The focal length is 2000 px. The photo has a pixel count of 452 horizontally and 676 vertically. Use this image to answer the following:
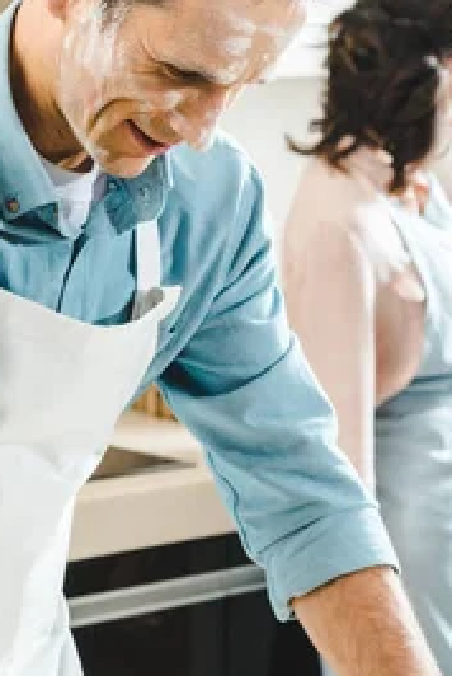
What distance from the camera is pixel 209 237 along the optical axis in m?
1.55

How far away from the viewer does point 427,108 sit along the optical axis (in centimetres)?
237

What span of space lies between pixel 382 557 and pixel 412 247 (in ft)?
2.94

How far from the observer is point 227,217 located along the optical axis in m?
1.55

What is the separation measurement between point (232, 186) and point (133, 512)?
3.21 feet

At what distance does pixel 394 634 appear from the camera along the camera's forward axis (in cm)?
151

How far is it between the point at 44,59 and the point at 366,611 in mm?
482

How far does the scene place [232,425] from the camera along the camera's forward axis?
1.59 metres

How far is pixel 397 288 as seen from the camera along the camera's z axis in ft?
7.79

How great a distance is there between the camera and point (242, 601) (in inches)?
103

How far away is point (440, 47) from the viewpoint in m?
2.37

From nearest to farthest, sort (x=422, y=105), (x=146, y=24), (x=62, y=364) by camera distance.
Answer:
(x=146, y=24)
(x=62, y=364)
(x=422, y=105)

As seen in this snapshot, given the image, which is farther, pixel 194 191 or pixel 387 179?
pixel 387 179

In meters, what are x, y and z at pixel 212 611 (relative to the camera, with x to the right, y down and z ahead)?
(-0.02, 0.36, 2.60)

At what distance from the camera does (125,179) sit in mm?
1456

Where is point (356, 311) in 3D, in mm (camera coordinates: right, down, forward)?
(151, -31, 2311)

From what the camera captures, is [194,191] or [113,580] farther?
[113,580]

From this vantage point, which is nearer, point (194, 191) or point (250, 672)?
point (194, 191)

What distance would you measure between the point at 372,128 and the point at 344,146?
4 cm

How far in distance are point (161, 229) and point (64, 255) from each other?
0.31 feet

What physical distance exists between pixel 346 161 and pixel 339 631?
0.97 meters

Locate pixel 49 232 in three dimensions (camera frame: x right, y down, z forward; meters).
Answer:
(-0.13, -0.08, 1.45)

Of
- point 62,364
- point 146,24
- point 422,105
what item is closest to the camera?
point 146,24
